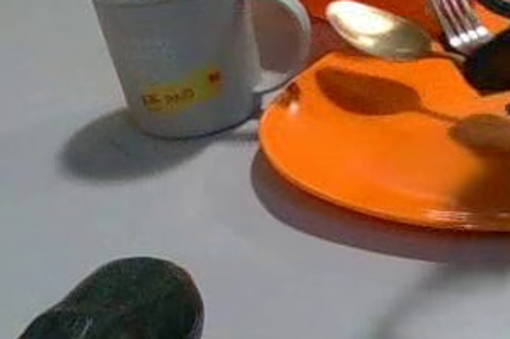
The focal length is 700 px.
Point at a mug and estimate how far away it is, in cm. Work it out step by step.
Location: (193, 87)
Edges: (114, 66), (295, 0)
Span in pixels = sqrt((295 - 114)^2 + (66 - 0)^2) = 193 px
True span: about 9.6 cm
Distance from the camera = focal length * true span / span in pixels = 700 * 9.6 / 193 = 34.8 cm
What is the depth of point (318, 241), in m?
0.285
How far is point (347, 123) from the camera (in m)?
0.350
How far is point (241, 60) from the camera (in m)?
0.355
